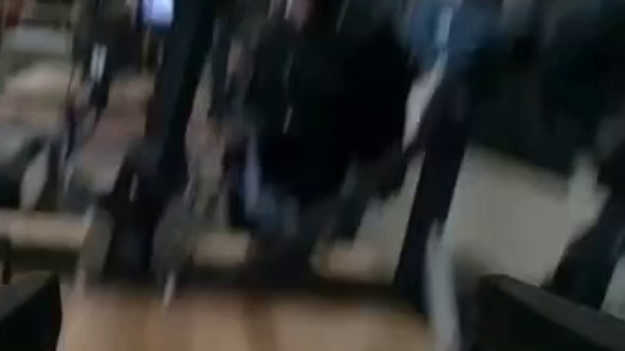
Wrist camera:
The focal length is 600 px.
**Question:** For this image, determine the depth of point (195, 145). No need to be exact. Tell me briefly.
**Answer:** Looks like 69 centimeters.

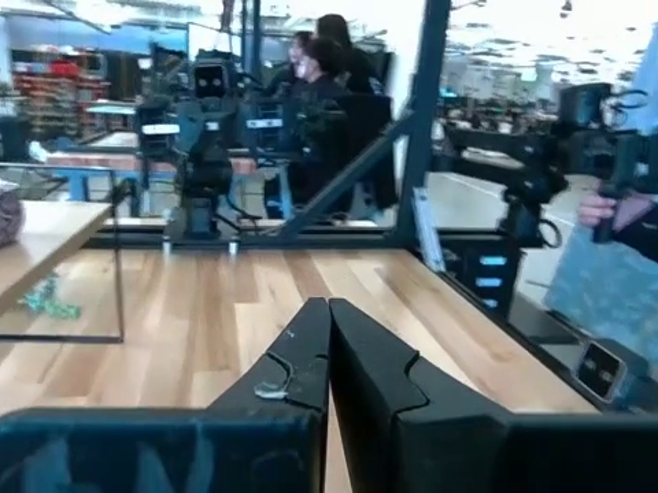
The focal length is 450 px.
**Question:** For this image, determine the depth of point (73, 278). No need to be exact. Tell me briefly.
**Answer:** Looks like 59 centimeters.

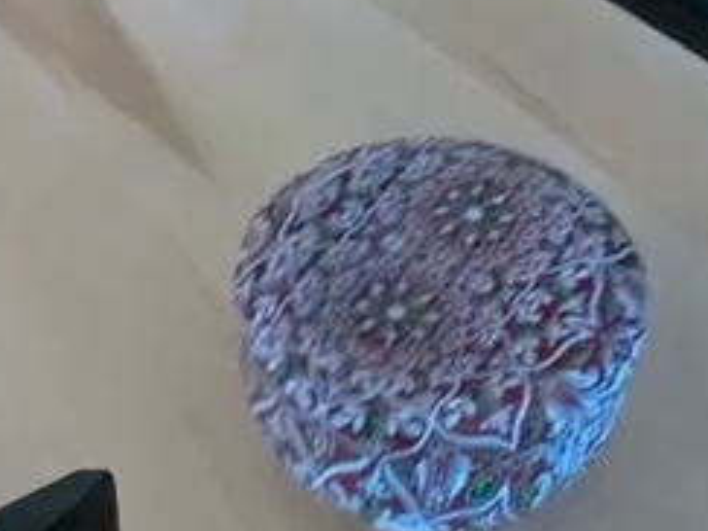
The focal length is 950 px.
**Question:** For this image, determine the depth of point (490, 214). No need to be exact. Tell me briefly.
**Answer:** Looks like 18 centimeters.

